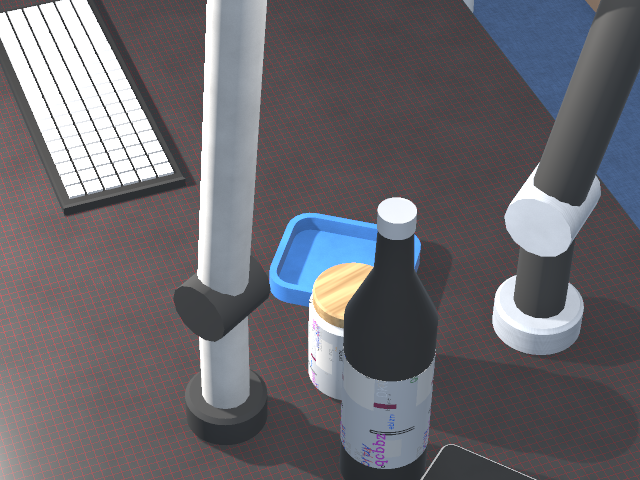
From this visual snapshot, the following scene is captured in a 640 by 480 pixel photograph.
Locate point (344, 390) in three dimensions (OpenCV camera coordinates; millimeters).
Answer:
(20, 125, 1396)

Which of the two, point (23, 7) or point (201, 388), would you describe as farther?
point (23, 7)

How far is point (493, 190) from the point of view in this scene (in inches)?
68.89

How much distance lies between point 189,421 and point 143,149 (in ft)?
1.253

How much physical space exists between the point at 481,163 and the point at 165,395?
0.456 m

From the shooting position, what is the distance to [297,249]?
1676 millimetres

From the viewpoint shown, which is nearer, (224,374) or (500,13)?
(224,374)

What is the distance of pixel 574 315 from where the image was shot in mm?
1568

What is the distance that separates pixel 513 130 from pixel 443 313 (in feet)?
0.965

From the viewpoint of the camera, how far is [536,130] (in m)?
1.823

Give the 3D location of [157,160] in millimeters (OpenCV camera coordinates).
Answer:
(-170, -83, 1753)

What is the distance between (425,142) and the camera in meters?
1.806

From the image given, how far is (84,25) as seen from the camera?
6.321 feet

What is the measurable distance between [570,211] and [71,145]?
0.574 meters

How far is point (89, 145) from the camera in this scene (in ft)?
5.805

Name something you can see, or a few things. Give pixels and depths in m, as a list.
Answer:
- keyboard (83, 106): 1.817 m

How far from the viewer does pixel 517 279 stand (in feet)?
5.118
